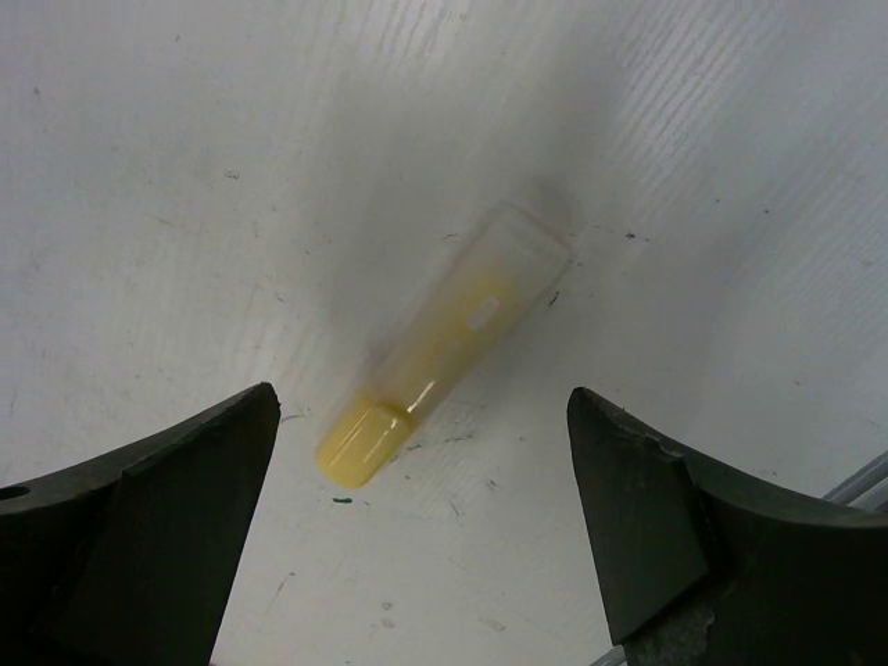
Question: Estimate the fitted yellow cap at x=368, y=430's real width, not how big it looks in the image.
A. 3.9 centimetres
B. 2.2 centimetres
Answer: B.

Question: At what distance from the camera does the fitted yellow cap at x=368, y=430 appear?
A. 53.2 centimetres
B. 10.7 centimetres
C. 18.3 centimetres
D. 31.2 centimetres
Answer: C.

